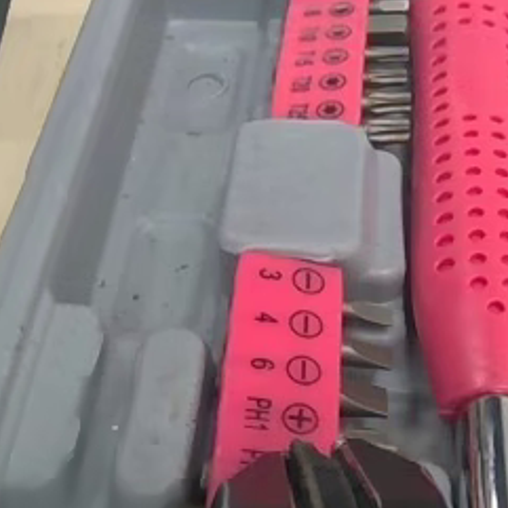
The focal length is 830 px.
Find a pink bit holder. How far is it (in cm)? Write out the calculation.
Position in the image: (268, 367)
Opposite edges: (221, 373), (341, 386)
Size in the image = √((341 - 221)² + (386 - 373)²) = 121 px
Real size ≈ 1.6 cm
Depth = focal length · real size / size in the image = 830 · 1.6 / 121 = 11.0 cm
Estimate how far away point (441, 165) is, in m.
0.13
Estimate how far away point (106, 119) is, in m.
0.14
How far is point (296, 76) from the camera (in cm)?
14.9
